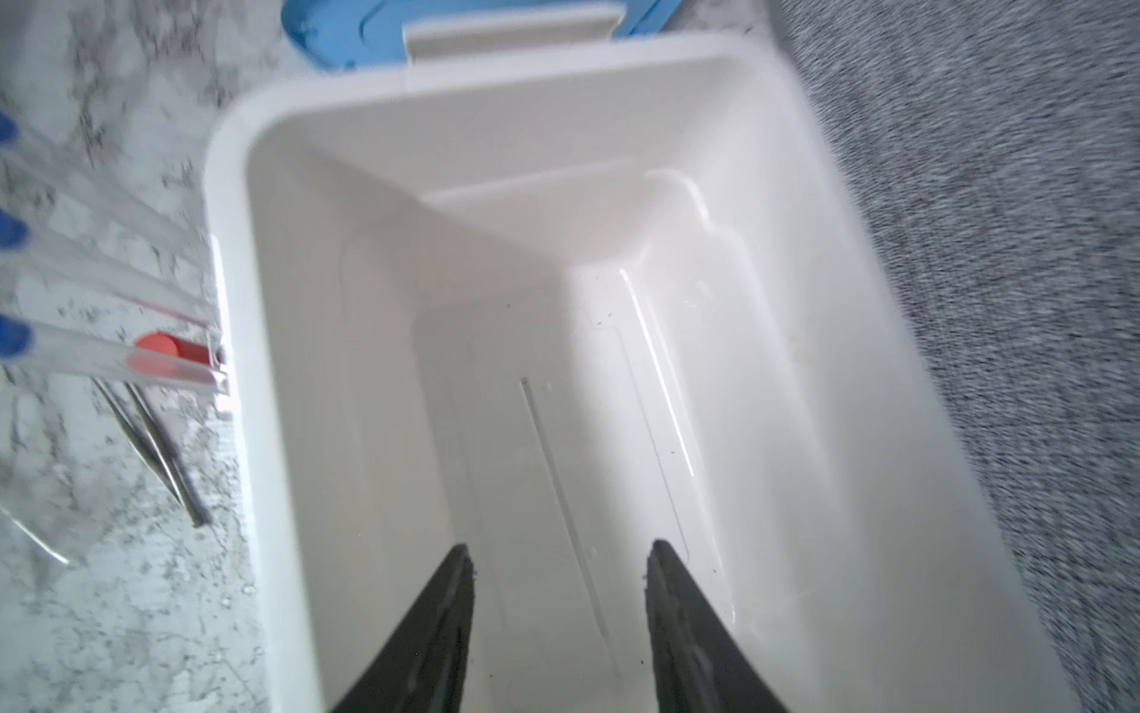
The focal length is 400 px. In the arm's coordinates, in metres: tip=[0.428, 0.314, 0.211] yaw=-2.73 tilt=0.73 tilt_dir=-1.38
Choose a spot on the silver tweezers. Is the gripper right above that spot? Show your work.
Silver tweezers: at (148, 441)
Spot straight below the gripper: (496, 488)
Gap right in the picture ≈ -0.223 m
Gap up in the picture ≈ 0.032 m
Picture right, in the arm's axes = (cos(yaw), sin(yaw)) = (cos(-2.73), sin(-2.73)) = (-0.916, -0.400)
Picture up, in the arm's axes = (-sin(yaw), cos(yaw)) = (0.400, -0.916)
Move = gap right * picture right + gap up * picture up = -0.223 * (-0.916, -0.400) + 0.032 * (0.400, -0.916) = (0.217, 0.060) m
New position = tip + move = (0.428, 0.314) + (0.217, 0.060) = (0.645, 0.374) m
Distance to move = sqrt(0.217^2 + 0.060^2) = 0.225 m
Lined up (within 0.02 m)? 0.225 >= 0.02, so no
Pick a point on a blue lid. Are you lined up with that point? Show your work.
Blue lid: at (350, 33)
Spot straight below the gripper: (496, 488)
Gap right in the picture ≈ -0.132 m
Gap up in the picture ≈ 0.349 m
Picture right, in the arm's axes = (cos(yaw), sin(yaw)) = (cos(-2.73), sin(-2.73)) = (-0.916, -0.400)
Picture up, in the arm's axes = (-sin(yaw), cos(yaw)) = (0.400, -0.916)
Move = gap right * picture right + gap up * picture up = -0.132 * (-0.916, -0.400) + 0.349 * (0.400, -0.916) = (0.261, -0.267) m
New position = tip + move = (0.428, 0.314) + (0.261, -0.267) = (0.689, 0.047) m
Distance to move = sqrt(0.261^2 + (-0.267)^2) = 0.373 m
Lined up (within 0.02 m)? 0.373 >= 0.02, so no
